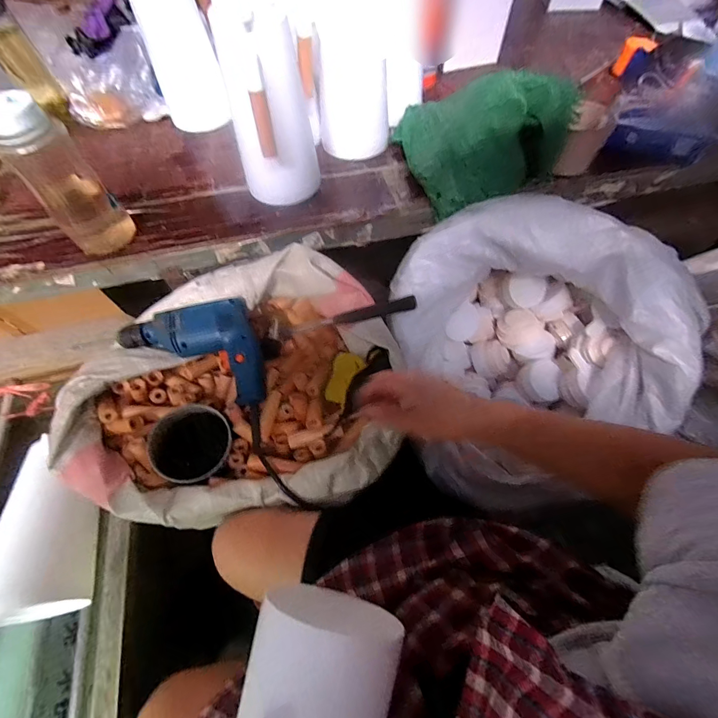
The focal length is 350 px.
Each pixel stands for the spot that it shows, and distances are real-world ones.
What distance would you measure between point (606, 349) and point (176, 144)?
90.6 cm

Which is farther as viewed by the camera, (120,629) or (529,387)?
(529,387)

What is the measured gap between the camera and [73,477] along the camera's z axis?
0.452 meters

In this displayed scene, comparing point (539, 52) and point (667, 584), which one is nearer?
point (667, 584)

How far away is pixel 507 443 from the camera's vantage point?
0.353 m

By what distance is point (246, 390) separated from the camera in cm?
51.7

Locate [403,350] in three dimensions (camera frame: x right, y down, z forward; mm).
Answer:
(68, -13, 534)

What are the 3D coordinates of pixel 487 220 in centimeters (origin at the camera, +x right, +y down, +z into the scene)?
(18.3, -19.8, 49.8)

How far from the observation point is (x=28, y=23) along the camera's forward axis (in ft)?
3.239

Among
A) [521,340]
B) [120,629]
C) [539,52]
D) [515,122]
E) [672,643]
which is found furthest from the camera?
[539,52]

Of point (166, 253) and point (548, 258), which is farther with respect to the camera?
point (166, 253)

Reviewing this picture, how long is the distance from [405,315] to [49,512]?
2.049 ft

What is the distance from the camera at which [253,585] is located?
0.406 meters

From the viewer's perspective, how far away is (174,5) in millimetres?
616

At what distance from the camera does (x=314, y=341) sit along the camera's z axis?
2.040 ft

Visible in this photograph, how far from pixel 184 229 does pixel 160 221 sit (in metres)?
0.046

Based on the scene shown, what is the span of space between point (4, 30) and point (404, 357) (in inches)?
35.75

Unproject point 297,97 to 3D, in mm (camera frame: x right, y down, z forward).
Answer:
(-93, -394, 528)

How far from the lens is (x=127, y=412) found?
52.0 centimetres

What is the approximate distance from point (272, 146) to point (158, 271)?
28.5 cm

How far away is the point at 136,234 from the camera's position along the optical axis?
0.574 m

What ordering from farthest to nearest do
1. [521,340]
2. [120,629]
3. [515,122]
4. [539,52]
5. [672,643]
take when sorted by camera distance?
[539,52] → [521,340] → [515,122] → [120,629] → [672,643]

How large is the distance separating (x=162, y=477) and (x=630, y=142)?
994 millimetres
